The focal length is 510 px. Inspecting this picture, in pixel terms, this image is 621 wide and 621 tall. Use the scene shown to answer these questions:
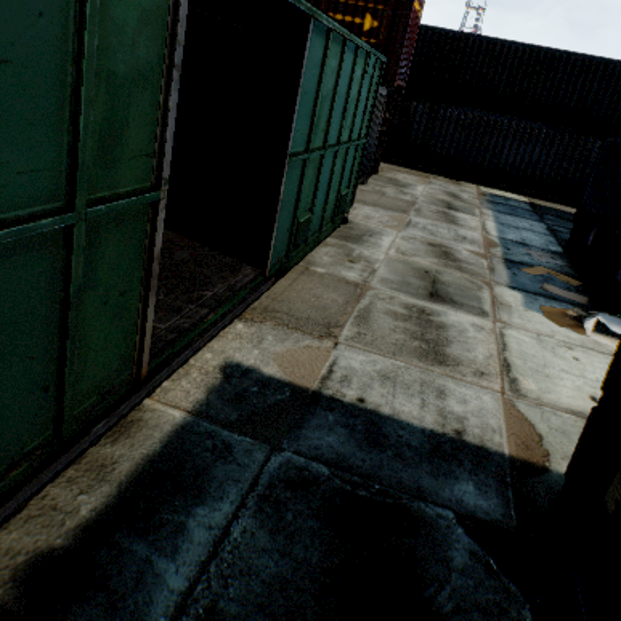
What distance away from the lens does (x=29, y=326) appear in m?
2.78

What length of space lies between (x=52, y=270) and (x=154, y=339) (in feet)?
5.62

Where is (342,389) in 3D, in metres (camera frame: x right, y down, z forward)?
(0.33, 0.74, 5.15)

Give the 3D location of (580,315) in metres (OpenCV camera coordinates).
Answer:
(4.51, 0.05, 8.45)

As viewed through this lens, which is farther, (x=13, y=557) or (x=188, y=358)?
(x=188, y=358)

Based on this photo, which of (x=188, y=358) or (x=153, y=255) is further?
(x=188, y=358)

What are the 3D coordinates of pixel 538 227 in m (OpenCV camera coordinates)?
(6.90, -2.55, 15.01)

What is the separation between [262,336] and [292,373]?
747 millimetres

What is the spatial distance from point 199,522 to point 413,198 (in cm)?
1343

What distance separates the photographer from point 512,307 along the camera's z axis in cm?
819

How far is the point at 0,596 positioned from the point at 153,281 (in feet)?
6.30

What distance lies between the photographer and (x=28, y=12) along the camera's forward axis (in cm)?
209

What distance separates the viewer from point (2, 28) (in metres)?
2.01

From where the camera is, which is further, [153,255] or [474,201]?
[474,201]

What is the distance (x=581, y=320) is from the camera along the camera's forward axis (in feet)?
27.1

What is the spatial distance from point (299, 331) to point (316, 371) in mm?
836

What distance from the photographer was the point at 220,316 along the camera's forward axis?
5.29 m

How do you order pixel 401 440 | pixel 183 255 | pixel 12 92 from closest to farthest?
pixel 12 92 → pixel 401 440 → pixel 183 255

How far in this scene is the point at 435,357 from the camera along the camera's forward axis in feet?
20.1

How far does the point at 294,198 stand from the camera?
6708 millimetres

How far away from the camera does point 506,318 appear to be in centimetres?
769

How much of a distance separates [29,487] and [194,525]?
994mm

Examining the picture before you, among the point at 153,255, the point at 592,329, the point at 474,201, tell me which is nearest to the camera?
the point at 153,255
